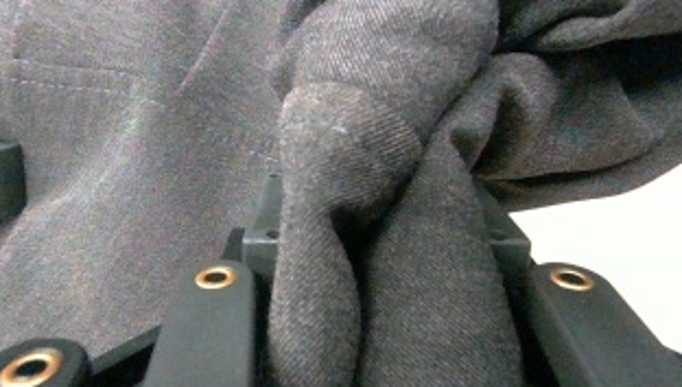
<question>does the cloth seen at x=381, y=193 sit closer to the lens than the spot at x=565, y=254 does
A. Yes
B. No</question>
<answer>A. Yes</answer>
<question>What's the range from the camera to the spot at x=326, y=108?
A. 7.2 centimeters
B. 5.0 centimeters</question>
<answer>A. 7.2 centimeters</answer>
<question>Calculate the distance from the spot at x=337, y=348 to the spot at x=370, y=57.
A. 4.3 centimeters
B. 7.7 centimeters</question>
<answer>A. 4.3 centimeters</answer>
